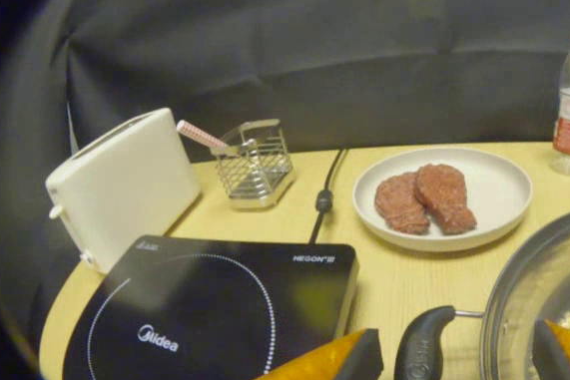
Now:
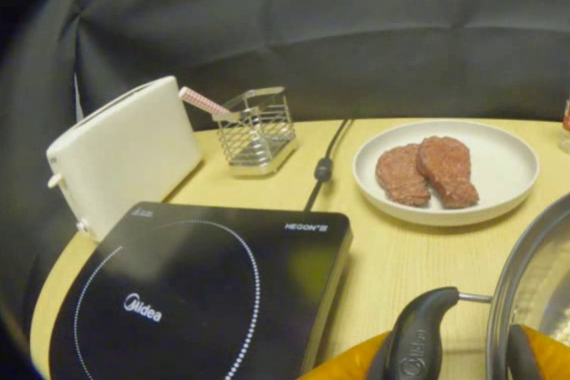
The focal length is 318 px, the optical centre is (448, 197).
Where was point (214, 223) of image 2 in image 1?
[221, 257]
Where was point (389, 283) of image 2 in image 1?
[396, 309]
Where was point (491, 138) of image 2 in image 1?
[484, 163]
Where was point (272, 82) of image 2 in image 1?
[266, 113]
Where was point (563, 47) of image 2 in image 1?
[549, 67]
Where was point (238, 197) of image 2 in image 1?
[240, 230]
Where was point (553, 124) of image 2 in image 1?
[543, 144]
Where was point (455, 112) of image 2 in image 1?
[447, 137]
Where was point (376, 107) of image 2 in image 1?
[370, 135]
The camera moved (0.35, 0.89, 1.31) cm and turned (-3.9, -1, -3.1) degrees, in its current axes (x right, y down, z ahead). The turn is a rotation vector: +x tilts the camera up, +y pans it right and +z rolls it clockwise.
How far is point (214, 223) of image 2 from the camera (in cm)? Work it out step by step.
In image 1: (221, 257)
Lens distortion: too large to triangulate
Depth ≈ 21.6 cm
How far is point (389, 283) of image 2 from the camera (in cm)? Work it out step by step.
In image 1: (396, 309)
Lens distortion: too large to triangulate
Depth ≈ 25.4 cm
